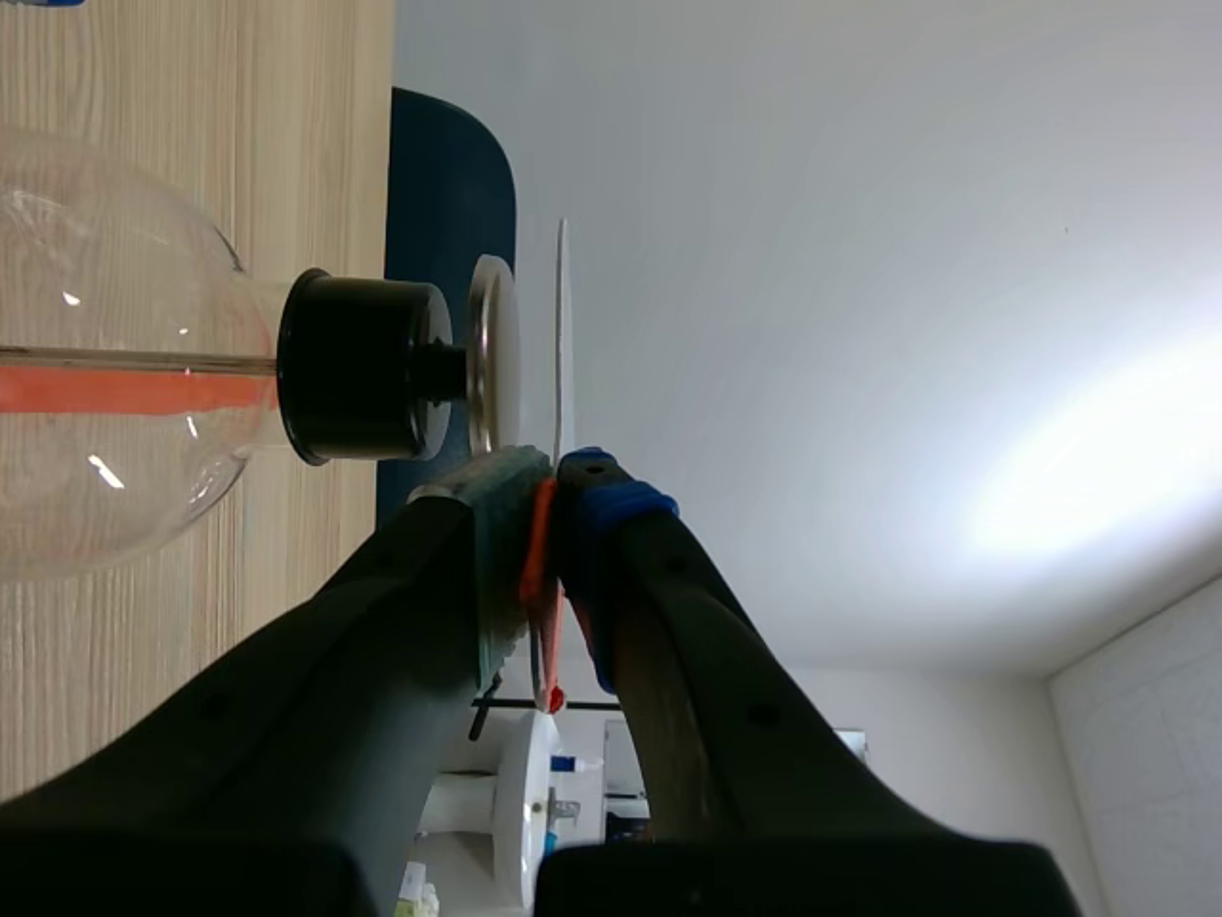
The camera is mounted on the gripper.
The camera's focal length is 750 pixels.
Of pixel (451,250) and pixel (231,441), pixel (231,441) is higher.
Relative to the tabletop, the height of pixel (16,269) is 7.0 centimeters.
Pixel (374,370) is 12.9 centimeters above the tabletop.
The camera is 17.2 centimeters above the tabletop.
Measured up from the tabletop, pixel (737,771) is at 18.4 centimeters.
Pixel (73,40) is 0.0 centimeters above the tabletop.
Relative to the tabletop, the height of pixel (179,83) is 0.0 centimeters.
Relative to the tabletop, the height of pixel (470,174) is 4.6 centimeters.
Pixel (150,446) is 9.0 centimeters above the tabletop.
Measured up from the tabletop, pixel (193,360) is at 9.7 centimeters.
